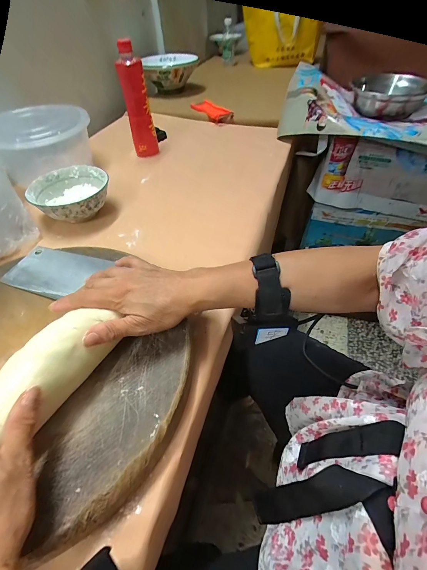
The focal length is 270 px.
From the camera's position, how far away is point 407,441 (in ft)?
0.682

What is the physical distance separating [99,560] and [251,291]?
0.237m

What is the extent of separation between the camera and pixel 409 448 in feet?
0.664

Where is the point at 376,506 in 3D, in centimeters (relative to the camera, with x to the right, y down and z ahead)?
(13.0, 17.8, 21.9)

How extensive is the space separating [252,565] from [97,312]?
388mm

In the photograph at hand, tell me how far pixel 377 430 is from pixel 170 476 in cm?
20.7

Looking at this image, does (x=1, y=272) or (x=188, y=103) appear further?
(x=188, y=103)

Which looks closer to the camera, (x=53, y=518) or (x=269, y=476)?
(x=53, y=518)

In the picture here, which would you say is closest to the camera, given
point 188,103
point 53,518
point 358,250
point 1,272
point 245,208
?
point 53,518

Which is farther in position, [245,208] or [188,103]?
[188,103]

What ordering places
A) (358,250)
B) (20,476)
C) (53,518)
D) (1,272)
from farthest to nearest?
(1,272) → (358,250) → (53,518) → (20,476)

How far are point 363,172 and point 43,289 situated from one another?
2.631ft

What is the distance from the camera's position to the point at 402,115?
0.704 metres

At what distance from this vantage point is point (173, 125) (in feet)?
2.563

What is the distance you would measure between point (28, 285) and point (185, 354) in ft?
0.806

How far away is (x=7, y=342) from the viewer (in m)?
0.322

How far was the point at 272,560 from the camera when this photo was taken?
10.80 inches

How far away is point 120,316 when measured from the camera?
0.282 meters

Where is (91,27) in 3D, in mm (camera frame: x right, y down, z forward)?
(-346, -729, 775)

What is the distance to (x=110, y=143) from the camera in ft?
2.519

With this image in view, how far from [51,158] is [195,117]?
1.704ft

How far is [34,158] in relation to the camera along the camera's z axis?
2.011 feet

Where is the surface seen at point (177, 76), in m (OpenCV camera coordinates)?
(-0.125, -0.733, 0.964)
